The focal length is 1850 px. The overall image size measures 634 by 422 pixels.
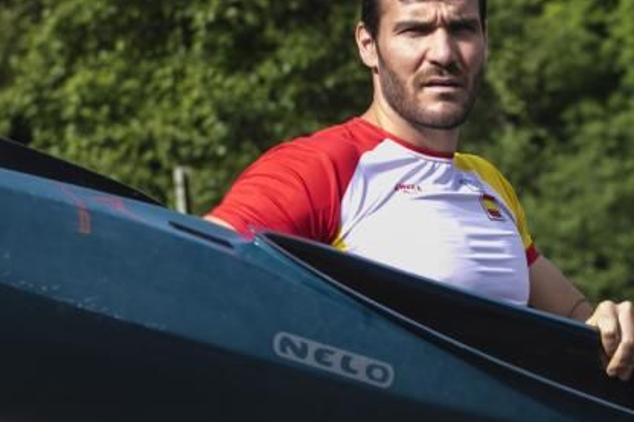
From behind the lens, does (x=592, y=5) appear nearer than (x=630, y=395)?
No

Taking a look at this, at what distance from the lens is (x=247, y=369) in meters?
2.96

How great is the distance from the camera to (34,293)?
2887 mm

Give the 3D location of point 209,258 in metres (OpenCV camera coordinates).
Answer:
(-0.17, 0.08, 2.97)

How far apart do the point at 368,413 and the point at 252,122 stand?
41.3 ft

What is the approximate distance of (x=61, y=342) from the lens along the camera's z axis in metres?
2.91

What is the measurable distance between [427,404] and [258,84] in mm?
13097

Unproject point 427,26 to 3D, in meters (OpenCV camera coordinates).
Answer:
(0.18, -0.30, 3.04)

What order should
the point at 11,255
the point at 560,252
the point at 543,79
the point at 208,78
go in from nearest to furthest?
the point at 11,255
the point at 208,78
the point at 560,252
the point at 543,79

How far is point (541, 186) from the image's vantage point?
134 ft

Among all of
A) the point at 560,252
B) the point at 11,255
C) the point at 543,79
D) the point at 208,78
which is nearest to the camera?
the point at 11,255

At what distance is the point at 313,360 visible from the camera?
2.96 m

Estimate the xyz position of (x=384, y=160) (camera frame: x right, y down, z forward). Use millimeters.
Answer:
(112, -83, 3058)

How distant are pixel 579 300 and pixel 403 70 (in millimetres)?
561

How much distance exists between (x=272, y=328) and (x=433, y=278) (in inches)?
11.2

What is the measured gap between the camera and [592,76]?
50737 millimetres

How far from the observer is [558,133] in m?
49.0

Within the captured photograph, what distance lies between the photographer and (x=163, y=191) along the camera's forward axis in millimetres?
14983

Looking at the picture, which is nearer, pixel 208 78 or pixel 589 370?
pixel 589 370

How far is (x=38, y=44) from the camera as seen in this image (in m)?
17.4

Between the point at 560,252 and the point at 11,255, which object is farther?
the point at 560,252

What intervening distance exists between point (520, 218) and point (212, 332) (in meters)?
0.61

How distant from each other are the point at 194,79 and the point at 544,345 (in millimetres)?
12864
